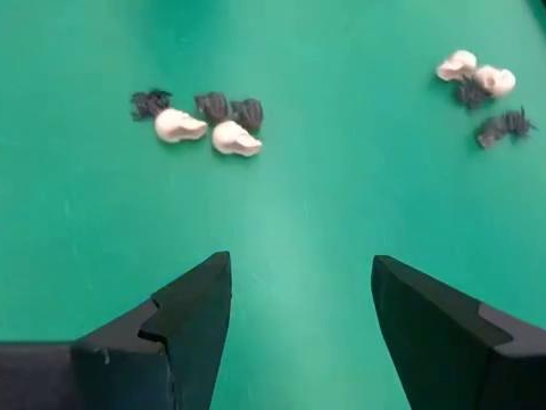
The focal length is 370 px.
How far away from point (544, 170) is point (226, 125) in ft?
0.851

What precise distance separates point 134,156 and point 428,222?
0.703ft

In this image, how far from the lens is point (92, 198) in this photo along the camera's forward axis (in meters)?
0.242

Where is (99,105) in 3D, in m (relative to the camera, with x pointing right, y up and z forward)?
(-0.126, 0.072, 0.266)

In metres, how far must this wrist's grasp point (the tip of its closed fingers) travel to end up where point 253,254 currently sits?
0.136

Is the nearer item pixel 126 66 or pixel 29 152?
pixel 29 152

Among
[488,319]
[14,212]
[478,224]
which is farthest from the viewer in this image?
[478,224]

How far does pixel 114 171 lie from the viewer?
25.0 centimetres

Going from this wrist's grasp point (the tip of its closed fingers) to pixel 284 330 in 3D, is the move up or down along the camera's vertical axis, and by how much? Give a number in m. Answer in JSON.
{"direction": "down", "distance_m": 0.058}

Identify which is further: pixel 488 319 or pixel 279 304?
pixel 279 304

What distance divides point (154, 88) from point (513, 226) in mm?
289

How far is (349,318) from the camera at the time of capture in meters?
0.233

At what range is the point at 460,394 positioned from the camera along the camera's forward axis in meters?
0.065

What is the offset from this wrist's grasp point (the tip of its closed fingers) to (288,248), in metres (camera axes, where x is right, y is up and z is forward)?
(0.000, -0.010, 0.138)

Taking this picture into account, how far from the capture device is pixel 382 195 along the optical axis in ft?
0.890

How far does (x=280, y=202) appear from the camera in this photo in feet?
0.850

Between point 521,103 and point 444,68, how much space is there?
0.080 m

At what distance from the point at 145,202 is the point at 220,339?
0.174 metres

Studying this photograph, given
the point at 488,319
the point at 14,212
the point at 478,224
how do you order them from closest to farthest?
1. the point at 488,319
2. the point at 14,212
3. the point at 478,224

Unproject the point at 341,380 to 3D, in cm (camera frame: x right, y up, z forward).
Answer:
(4.1, -10.4, 21.8)

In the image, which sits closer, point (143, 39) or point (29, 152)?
point (29, 152)

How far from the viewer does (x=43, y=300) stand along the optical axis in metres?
0.215

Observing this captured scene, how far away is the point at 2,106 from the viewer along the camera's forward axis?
10.03 inches

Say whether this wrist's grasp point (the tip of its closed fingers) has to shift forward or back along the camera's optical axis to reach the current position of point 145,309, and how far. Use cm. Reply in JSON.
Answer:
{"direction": "back", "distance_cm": 3.9}

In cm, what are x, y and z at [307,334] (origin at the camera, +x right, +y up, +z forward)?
(2.1, -7.9, 22.6)

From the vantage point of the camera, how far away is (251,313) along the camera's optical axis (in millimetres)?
227

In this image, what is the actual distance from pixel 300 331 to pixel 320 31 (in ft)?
0.816
